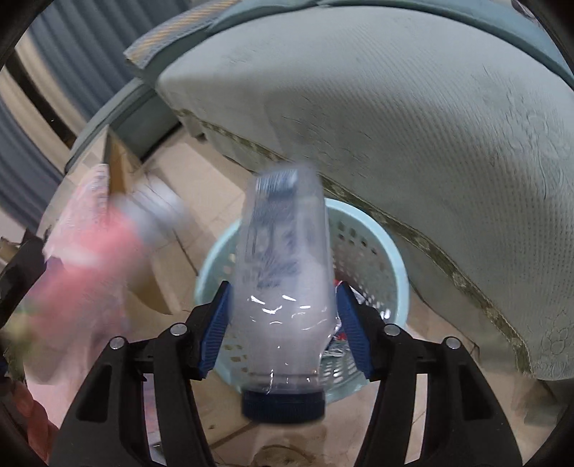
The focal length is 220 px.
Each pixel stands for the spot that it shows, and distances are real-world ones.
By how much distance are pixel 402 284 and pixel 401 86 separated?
0.657 ft

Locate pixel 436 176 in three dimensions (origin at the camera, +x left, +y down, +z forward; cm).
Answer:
(-14.6, -5.5, 17.4)

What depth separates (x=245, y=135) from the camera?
1.522 ft

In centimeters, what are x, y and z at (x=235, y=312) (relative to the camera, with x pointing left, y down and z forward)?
(2.5, 3.8, 10.0)

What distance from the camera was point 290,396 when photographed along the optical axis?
0.231ft

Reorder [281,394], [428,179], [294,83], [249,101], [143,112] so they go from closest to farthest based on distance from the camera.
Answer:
[281,394]
[428,179]
[294,83]
[249,101]
[143,112]

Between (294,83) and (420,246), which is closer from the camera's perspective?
(294,83)

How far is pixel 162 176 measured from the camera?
0.94 meters

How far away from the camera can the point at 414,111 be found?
145mm

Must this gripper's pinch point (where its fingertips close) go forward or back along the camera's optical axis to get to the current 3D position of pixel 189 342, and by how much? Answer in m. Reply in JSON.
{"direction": "back", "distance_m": 0.059}

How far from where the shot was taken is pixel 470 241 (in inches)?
7.34

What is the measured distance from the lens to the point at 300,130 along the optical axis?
0.976 ft

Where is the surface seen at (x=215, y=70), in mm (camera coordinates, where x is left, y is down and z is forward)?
(141, -321, 332)

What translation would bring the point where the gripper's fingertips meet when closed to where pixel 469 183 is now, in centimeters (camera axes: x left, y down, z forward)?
(-16.0, -8.1, 1.3)

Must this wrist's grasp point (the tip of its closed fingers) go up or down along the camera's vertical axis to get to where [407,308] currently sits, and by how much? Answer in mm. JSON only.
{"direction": "down", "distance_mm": 43}

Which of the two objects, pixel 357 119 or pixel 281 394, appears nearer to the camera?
pixel 281 394

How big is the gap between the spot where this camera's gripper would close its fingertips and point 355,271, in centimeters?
26.1

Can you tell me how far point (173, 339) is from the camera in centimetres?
6.7

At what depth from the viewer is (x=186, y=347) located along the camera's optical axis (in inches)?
2.68

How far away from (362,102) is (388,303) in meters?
0.23

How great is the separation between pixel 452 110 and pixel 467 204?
0.298 ft

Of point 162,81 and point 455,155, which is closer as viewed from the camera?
point 455,155

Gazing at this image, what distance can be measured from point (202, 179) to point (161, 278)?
1.845ft

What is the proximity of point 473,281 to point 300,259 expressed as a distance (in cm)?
28.0

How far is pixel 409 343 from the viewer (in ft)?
0.21

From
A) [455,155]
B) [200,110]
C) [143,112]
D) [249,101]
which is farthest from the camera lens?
[143,112]

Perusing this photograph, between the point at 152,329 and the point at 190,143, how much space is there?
1.05 metres
